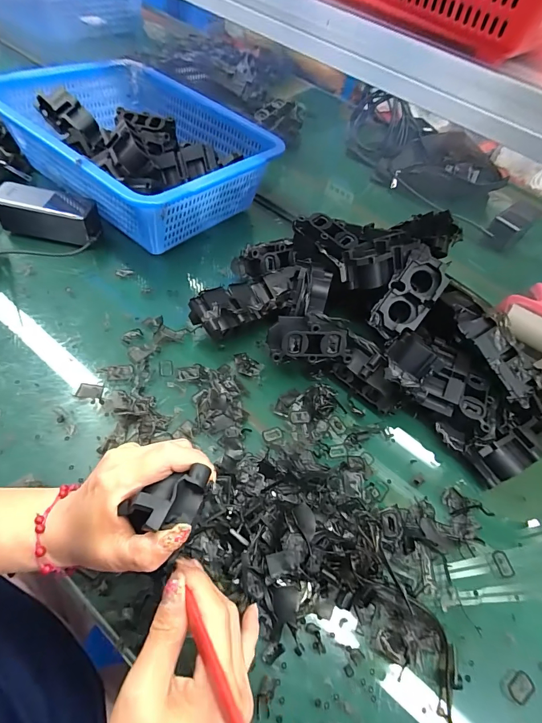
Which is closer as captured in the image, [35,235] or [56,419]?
[56,419]

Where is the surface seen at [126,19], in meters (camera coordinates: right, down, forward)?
(-0.420, -0.991, 1.076)

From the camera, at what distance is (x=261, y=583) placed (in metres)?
0.305

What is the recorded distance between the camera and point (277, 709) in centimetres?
26.8

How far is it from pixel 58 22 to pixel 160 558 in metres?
1.560

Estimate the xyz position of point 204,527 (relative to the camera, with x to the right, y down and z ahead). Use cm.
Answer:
(-6.4, 15.9, 32.9)

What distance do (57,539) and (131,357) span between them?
9.70 inches

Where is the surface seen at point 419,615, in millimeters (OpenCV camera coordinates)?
(137, 236, 317)

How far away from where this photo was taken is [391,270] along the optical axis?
44.4cm

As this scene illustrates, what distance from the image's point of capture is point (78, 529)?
219 mm

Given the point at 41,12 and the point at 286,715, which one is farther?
the point at 41,12

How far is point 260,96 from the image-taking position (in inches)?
35.56

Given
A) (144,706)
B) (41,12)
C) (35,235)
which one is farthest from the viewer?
(41,12)

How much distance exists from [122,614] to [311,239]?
47.5 centimetres

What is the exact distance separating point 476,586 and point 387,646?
0.115 meters

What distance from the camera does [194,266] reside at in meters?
0.576

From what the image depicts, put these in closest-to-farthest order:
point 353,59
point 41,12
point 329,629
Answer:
point 329,629 → point 353,59 → point 41,12

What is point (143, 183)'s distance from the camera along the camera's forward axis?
1.553 feet

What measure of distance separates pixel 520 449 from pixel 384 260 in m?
0.271

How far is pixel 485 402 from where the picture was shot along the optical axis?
0.426 meters

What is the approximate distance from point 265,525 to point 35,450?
0.807ft

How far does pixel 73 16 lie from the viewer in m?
1.086

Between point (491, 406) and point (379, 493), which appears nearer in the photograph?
point (379, 493)
